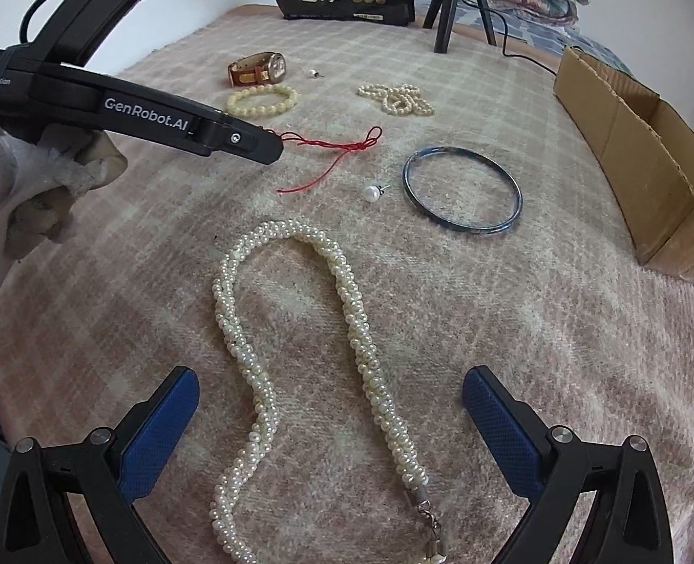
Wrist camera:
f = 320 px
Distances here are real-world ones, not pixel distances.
The Euclidean distance from point [431, 485] to point [489, 217] measures 128 mm.
The camera is separated from point [489, 217] by 150 mm.
Seen from the camera, of point [488, 290] and point [431, 485] the further one is point [488, 290].
Judging by eye, point [184, 478] is 93 mm from the camera.
